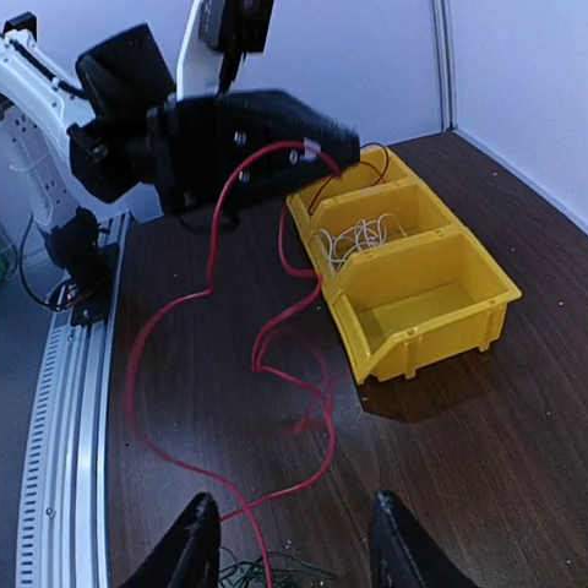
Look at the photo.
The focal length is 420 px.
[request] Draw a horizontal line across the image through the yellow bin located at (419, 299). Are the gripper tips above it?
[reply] no
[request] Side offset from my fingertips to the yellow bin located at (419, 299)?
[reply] 15.6 cm right
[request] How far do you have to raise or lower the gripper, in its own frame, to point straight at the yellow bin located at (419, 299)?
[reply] 11.7 cm down
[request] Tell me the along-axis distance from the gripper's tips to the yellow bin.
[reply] 37.9 cm
